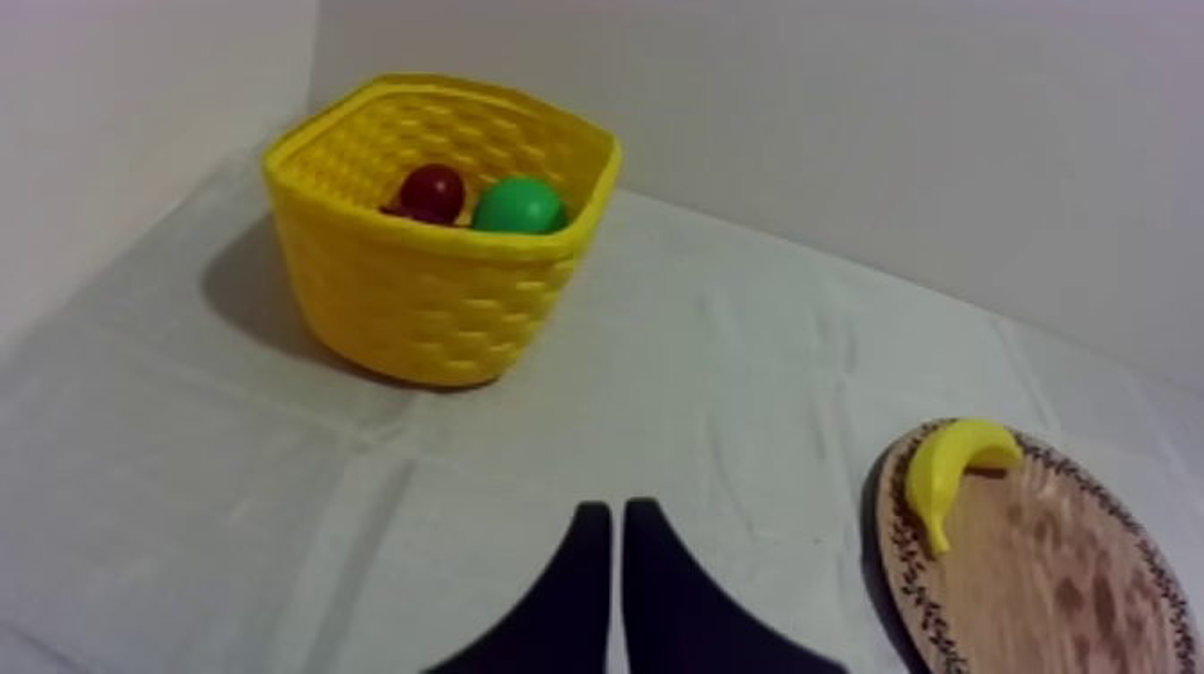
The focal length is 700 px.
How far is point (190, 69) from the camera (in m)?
0.43
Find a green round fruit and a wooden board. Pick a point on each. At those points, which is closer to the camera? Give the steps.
Green round fruit: at (518, 205), depth ~ 43.9 cm
Wooden board: at (1057, 572), depth ~ 36.8 cm
Comparison: 36.8 < 43.9
Closer: wooden board
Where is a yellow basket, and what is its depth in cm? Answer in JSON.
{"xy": [432, 287], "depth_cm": 32.3}
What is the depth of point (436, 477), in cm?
33.2
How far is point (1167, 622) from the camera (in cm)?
34.0
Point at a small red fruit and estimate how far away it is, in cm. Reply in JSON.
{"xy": [432, 190], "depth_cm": 46.0}
